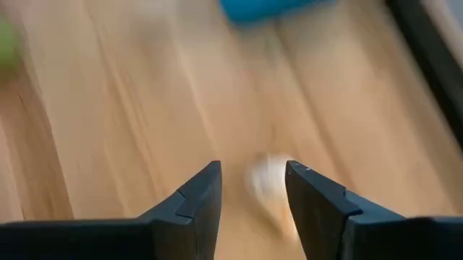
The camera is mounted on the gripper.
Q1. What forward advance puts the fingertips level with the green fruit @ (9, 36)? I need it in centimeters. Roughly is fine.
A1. 14 centimeters

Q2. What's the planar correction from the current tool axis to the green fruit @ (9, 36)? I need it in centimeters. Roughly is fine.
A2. left by 22 centimeters and up by 6 centimeters

